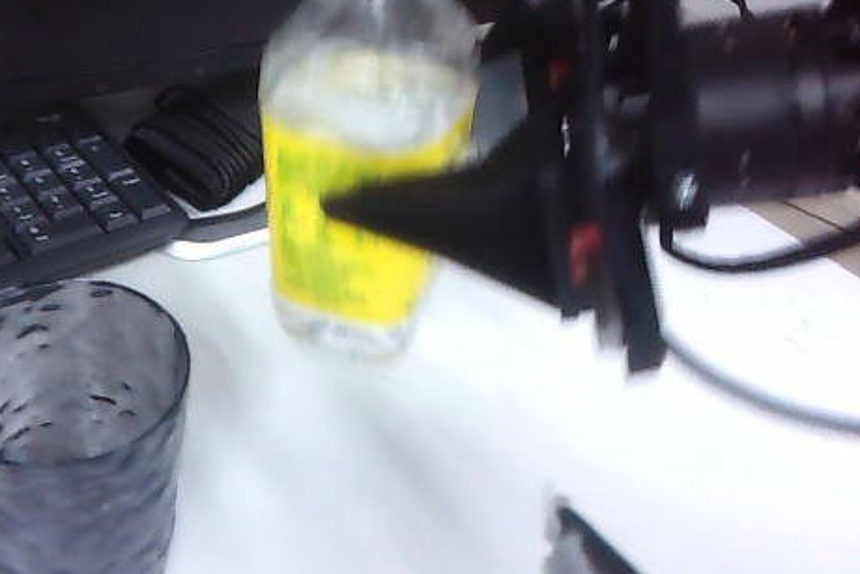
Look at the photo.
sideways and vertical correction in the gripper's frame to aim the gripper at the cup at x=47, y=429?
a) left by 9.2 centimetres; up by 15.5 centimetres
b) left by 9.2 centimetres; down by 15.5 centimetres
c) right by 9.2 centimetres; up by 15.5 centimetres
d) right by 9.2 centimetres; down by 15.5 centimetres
b
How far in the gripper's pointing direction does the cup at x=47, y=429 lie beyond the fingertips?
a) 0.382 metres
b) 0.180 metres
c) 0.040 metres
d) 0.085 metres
b
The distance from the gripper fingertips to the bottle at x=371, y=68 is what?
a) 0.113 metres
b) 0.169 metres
b
